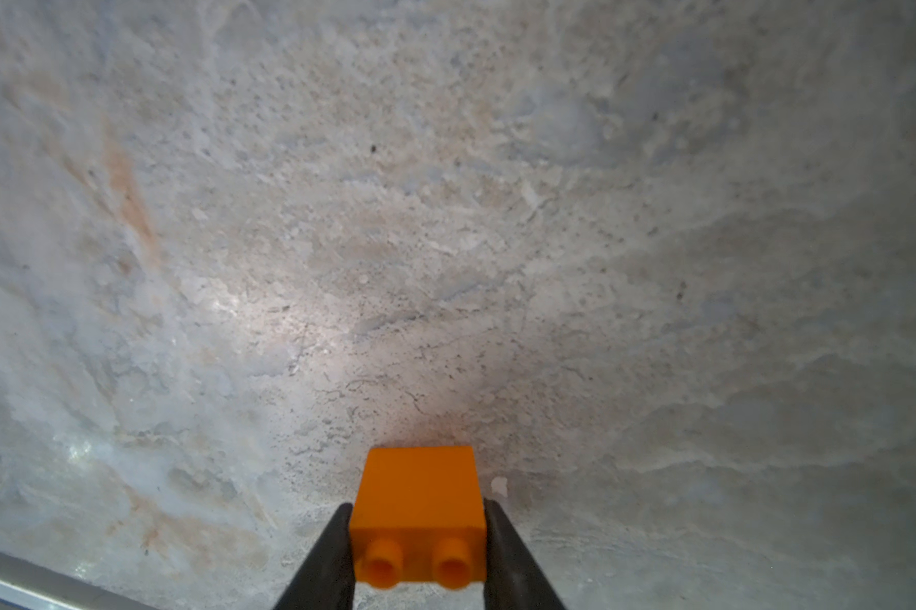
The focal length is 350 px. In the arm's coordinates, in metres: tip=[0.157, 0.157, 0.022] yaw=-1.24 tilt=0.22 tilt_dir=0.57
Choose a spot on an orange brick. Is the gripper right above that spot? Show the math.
Orange brick: at (419, 490)
Where the gripper would land: (416, 518)
Offset right in the image ≈ 0.000 m
Offset up in the image ≈ 0.010 m
Image right, in the arm's axes = (cos(yaw), sin(yaw)) = (cos(-1.24), sin(-1.24)) = (0.325, -0.946)
Image up, in the arm's axes = (-sin(yaw), cos(yaw)) = (0.946, 0.325)
Move = offset right · image right + offset up · image up = 0.000 · (0.325, -0.946) + 0.010 · (0.946, 0.325) = (0.009, 0.003) m
New position = tip + move = (0.157, 0.157) + (0.009, 0.003) = (0.166, 0.160) m
Distance to move = √(0.009² + 0.003²) = 0.009 m
Lined up (within 0.02 m)? 0.009 < 0.02, so yes
